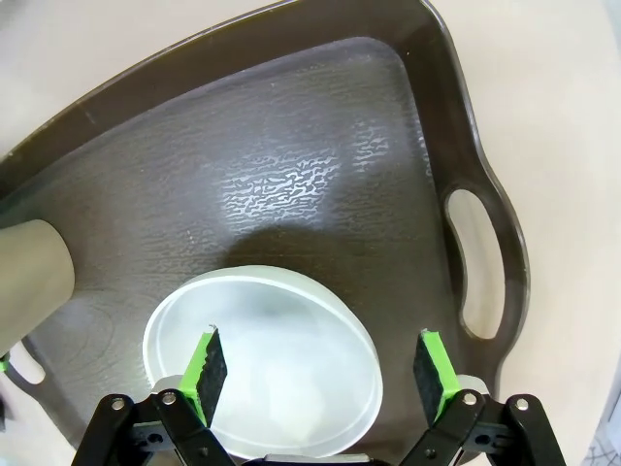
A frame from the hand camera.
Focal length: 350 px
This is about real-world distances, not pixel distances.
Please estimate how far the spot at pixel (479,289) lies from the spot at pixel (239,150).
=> 14.4 centimeters or so.
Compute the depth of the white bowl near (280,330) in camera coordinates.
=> 18.4 centimeters from the camera.
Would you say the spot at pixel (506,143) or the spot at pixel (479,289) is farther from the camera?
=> The more distant is the spot at pixel (479,289).
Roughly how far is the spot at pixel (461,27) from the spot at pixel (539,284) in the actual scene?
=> Just about 13.9 centimeters.
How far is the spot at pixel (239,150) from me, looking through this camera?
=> 16.9 centimeters.
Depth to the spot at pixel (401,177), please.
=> That's 16.1 centimeters.
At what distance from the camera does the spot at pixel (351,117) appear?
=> I'd estimate 15.6 centimeters.
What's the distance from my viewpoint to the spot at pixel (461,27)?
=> Roughly 13.2 centimeters from the viewpoint.
